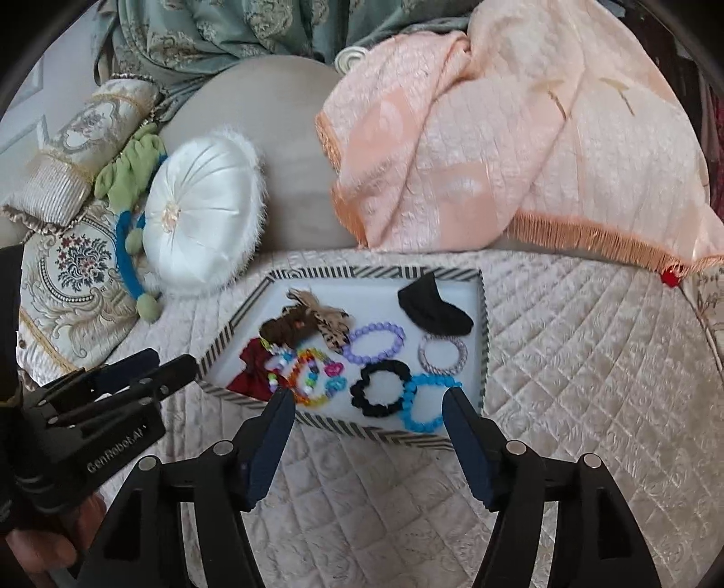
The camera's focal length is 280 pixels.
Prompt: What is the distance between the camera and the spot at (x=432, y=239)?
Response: 44.7cm

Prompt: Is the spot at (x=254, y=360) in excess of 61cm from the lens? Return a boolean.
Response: false

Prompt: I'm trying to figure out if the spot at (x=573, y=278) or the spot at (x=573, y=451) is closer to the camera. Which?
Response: the spot at (x=573, y=451)

